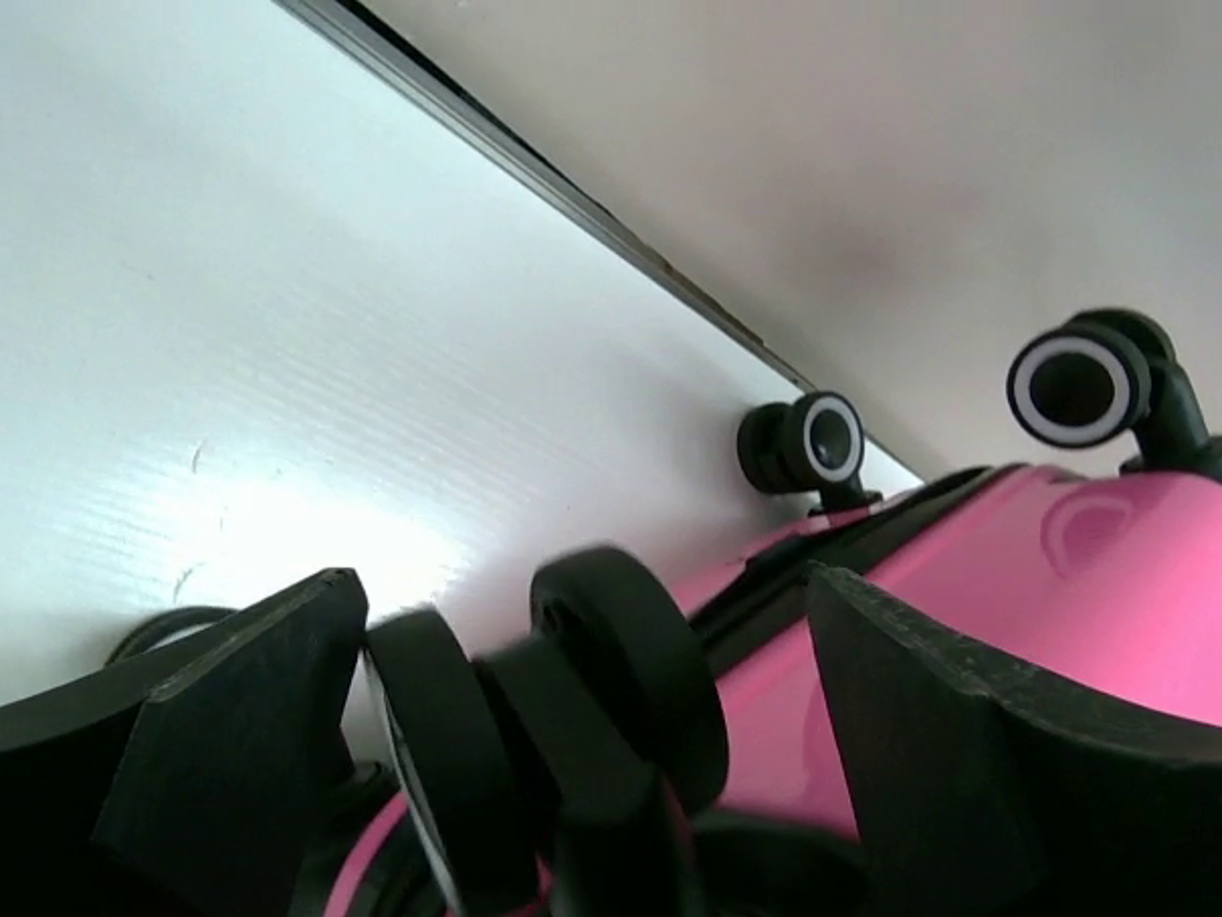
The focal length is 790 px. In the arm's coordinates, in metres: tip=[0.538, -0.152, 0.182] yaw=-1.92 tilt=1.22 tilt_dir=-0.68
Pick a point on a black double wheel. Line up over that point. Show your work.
Black double wheel: at (566, 697)
Going straight down, the gripper lands at: (582, 582)
Offset right in the picture ≈ -0.014 m
Offset up in the picture ≈ -0.020 m
Picture right, in the arm's axes = (cos(yaw), sin(yaw)) = (cos(-1.92), sin(-1.92)) = (-0.342, -0.940)
Picture up, in the arm's axes = (-sin(yaw), cos(yaw)) = (0.940, -0.342)
Move = offset right × picture right + offset up × picture up = -0.014 × (-0.342, -0.940) + (-0.020) × (0.940, -0.342) = (-0.014, 0.020) m
New position = tip + move = (0.538, -0.152) + (-0.014, 0.020) = (0.524, -0.132) m
Length of the move = √((-0.014)² + 0.020²) = 0.024 m
Already lined up (within 0.02 m)? 0.024 ≥ 0.02, so no
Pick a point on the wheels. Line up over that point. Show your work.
Wheels: at (810, 441)
Going straight down, the gripper lands at: (582, 582)
Offset right in the picture ≈ 0.243 m
Offset up in the picture ≈ 0.096 m
Picture right, in the arm's axes = (cos(yaw), sin(yaw)) = (cos(-1.92), sin(-1.92)) = (-0.342, -0.940)
Picture up, in the arm's axes = (-sin(yaw), cos(yaw)) = (0.940, -0.342)
Move = offset right × picture right + offset up × picture up = 0.243 × (-0.342, -0.940) + 0.096 × (0.940, -0.342) = (0.007, -0.261) m
New position = tip + move = (0.538, -0.152) + (0.007, -0.261) = (0.545, -0.413) m
Length of the move = √(0.007² + (-0.261)²) = 0.261 m
Already lined up (within 0.02 m)? 0.261 ≥ 0.02, so no
